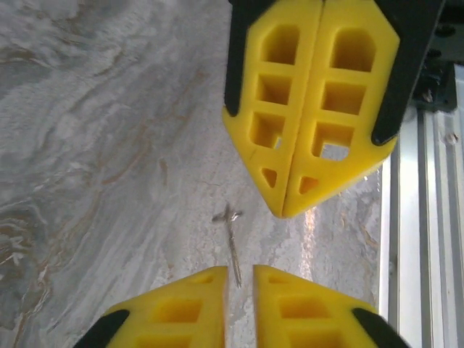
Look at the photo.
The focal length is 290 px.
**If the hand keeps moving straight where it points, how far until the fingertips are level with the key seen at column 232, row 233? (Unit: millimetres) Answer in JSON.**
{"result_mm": 120}

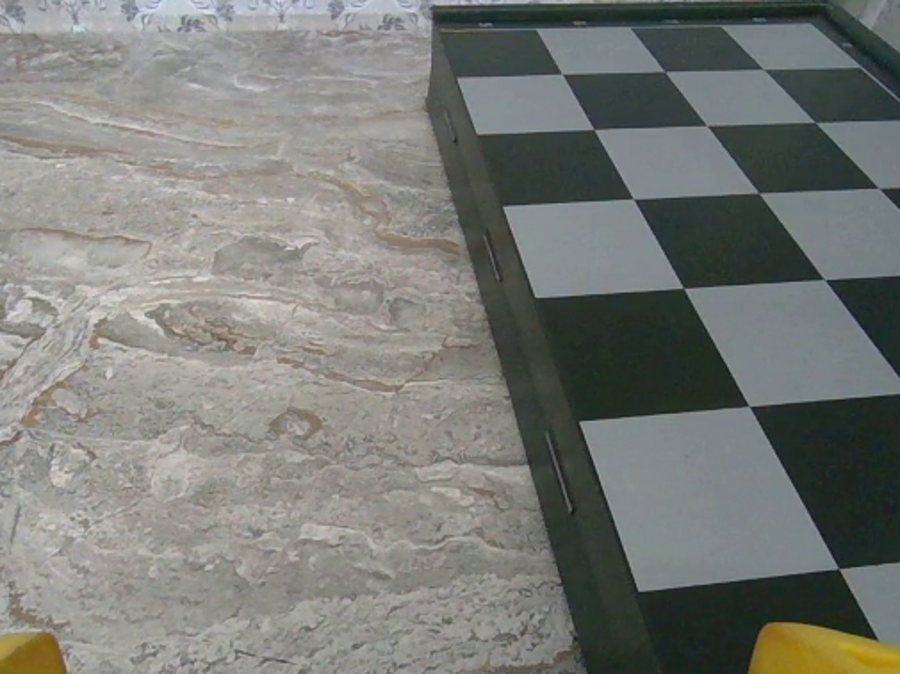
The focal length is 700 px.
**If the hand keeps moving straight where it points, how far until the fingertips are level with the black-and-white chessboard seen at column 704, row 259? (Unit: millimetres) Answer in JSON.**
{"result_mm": 118}

